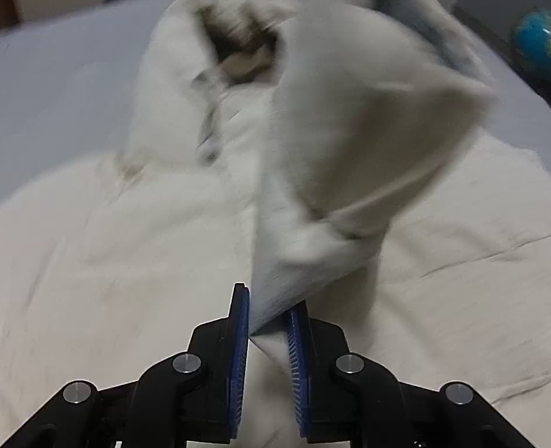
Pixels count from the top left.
What's the camera depth reading for point (495, 402), in m? Answer in JSON. -> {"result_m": 0.171}
Could you figure out which of point (64, 168) and point (80, 394) is farther away? Answer in JSON. -> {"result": "point (64, 168)"}
Point (48, 146) and point (463, 309): distance, in m? Answer in JSON. -> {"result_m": 0.451}
Point (121, 165) or point (463, 309), which one's closer? Answer in JSON. -> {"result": "point (463, 309)"}
